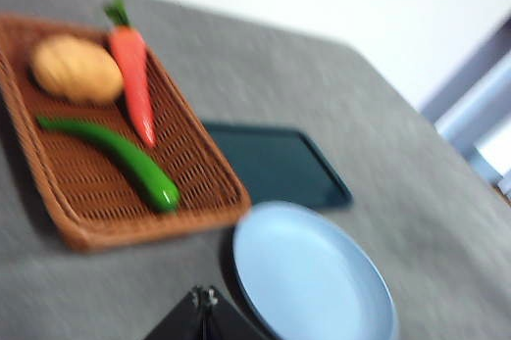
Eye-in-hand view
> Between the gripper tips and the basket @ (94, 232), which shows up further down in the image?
The gripper tips are further down in the image.
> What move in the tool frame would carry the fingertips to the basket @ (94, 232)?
Move 7.9 cm left, 5.5 cm down and 18.0 cm forward.
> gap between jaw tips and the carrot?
It measures 41.2 cm.
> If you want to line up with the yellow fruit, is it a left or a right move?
Left for the yellow fruit.
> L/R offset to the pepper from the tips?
Best guess: 6.1 cm left.
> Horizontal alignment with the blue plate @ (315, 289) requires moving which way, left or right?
Easy: right.
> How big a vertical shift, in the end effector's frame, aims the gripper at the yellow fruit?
Shift 4.9 cm up to line up.
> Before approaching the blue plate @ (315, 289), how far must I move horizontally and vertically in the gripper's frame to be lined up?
It's 12.1 cm right and 17.9 cm down.
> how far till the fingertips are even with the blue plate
31.1 cm in the pointing direction.
